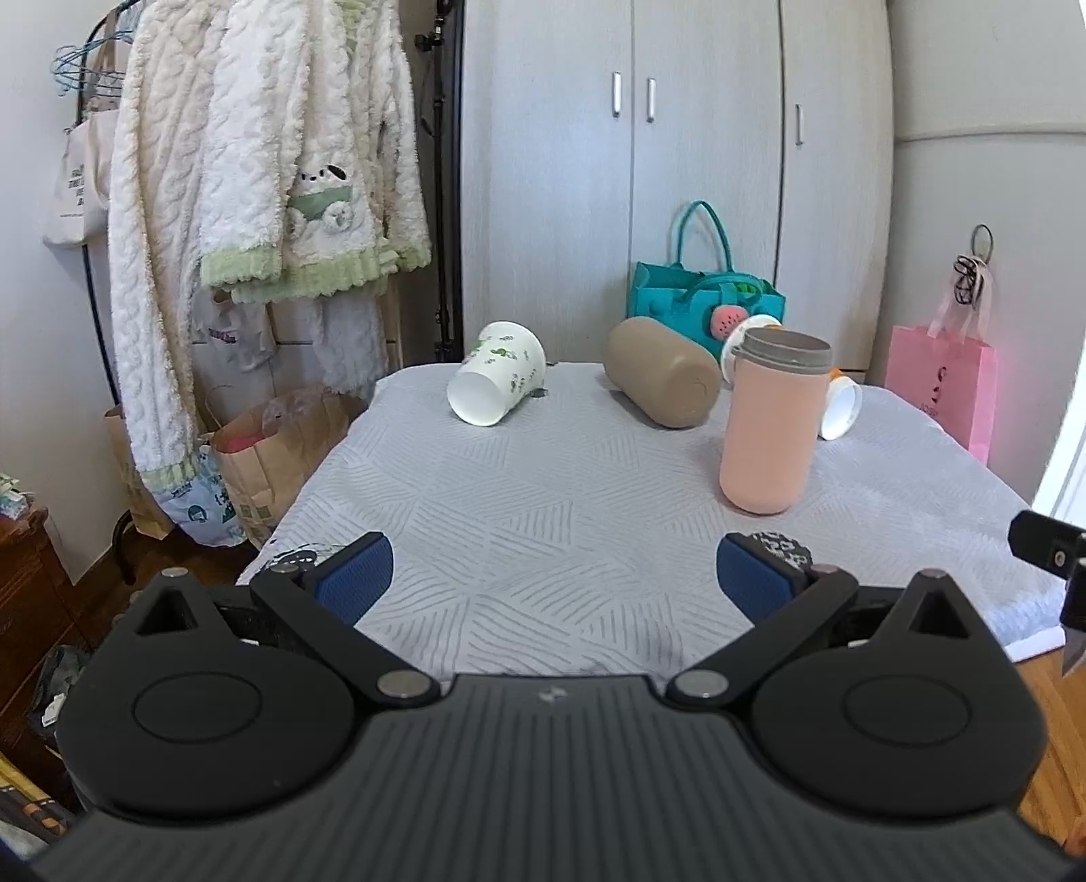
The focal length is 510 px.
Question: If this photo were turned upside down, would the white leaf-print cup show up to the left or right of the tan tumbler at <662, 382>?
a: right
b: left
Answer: a

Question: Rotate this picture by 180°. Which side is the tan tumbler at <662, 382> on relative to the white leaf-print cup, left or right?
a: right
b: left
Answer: b

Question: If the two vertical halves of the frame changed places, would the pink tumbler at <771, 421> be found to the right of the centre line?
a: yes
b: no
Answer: b

